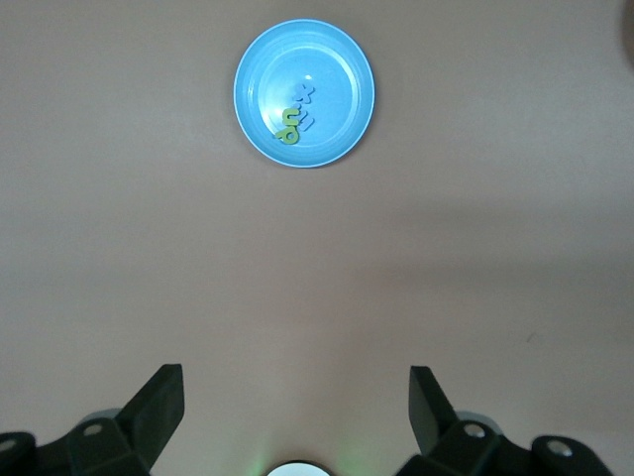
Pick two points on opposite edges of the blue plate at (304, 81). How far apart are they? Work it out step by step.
Physical size ≈ 19.8 cm
Edge pixels: (234, 93), (373, 93)
Size in the image = 373 - 234 = 139 px
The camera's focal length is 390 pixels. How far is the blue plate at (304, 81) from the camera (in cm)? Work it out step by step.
Distance = focal length × physical size / size in the image = 390 × 19.8 / 139 = 55.6 cm
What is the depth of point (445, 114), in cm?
56.0
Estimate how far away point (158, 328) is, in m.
0.644
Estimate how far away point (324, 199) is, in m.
0.591
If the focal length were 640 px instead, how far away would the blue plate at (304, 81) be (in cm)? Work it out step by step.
Distance = focal length × physical size / size in the image = 640 × 19.8 / 139 = 91.2 cm
